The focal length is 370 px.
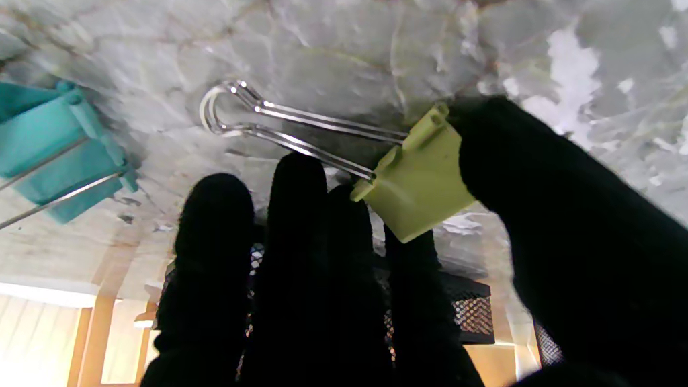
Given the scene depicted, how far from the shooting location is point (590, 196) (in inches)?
2.33

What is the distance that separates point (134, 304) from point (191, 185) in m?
0.330

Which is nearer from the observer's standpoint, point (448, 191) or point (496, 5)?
point (496, 5)

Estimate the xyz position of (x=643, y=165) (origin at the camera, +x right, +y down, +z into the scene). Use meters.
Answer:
(0.101, -0.009, 0.118)

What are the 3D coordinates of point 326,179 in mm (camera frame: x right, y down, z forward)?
(-6, -5, 127)

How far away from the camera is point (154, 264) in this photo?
26.4 cm

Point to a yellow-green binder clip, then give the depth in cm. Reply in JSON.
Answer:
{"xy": [420, 181], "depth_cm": 10.7}

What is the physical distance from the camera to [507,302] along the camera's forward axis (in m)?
0.350

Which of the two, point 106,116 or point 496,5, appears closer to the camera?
point 496,5

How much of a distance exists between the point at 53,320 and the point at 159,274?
166mm

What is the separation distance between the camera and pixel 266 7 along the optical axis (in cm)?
7.3

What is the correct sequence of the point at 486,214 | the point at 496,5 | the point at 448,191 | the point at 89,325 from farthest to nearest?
the point at 89,325
the point at 486,214
the point at 448,191
the point at 496,5

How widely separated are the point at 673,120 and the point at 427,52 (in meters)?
0.076

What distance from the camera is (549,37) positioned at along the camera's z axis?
7.4 cm

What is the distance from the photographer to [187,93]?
9.8 cm

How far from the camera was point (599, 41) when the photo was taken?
0.075 metres

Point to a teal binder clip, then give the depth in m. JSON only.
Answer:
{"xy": [29, 138], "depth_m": 0.094}

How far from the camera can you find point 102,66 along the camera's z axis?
9.0 cm

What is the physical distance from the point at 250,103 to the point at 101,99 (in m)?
0.041
